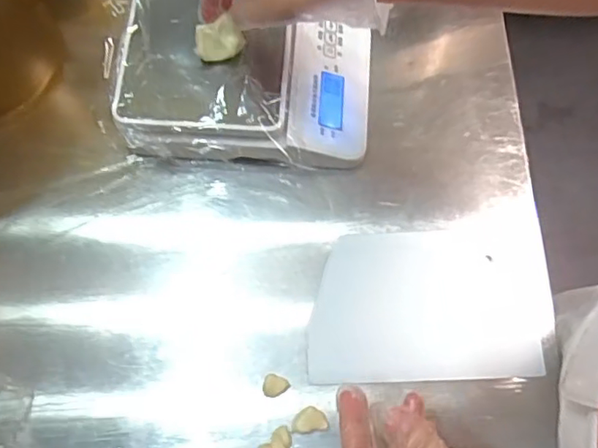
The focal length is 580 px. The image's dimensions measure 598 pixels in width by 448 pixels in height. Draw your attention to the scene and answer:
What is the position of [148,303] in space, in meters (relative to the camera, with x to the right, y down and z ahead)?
(-0.126, 0.067, 0.484)

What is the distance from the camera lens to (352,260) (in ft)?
1.668

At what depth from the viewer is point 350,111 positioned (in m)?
0.542

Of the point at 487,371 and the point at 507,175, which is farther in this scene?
the point at 507,175

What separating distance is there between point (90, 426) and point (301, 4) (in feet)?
1.181

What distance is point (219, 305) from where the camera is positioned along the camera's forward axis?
1.599 feet

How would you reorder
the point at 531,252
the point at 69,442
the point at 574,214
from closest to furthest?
the point at 69,442 → the point at 531,252 → the point at 574,214

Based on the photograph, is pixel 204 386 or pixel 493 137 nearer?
pixel 204 386

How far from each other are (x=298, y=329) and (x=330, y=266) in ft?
0.204

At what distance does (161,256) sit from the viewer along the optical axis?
1.611 feet

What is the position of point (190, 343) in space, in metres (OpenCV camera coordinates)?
(-0.090, 0.099, 0.478)

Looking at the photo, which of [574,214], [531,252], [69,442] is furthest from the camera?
[574,214]

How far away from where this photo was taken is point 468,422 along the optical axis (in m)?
0.467

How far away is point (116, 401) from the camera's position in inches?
18.13

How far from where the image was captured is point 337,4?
1.362 ft

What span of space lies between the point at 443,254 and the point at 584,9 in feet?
0.718

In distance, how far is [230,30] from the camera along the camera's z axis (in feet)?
1.661

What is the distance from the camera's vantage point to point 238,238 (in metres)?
0.501

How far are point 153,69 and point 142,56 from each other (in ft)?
0.057

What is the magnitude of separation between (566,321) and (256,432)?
0.282 meters

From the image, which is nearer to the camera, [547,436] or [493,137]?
[547,436]

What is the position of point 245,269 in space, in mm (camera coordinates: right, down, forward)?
(-46, 39, 497)

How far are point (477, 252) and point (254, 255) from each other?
0.634ft
